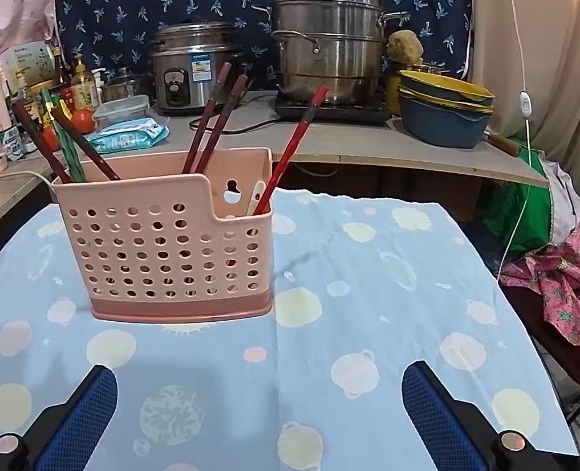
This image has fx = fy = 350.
Prompt: Check which of the pink perforated utensil holder at (161, 252) and the rice cooker at (190, 69) is farther from the camera.
Response: the rice cooker

Prompt: At what distance from the camera does the light blue planet-print cloth at (315, 371) appear?
Response: 27.6 centimetres

Prompt: Calculate the distance from the surface at (25, 231) to the pink perforated utensil holder at (161, 252).
Response: 34.0 centimetres

Prompt: How far is the surface at (388, 233) from where the picture was taken?
Response: 46.0 centimetres

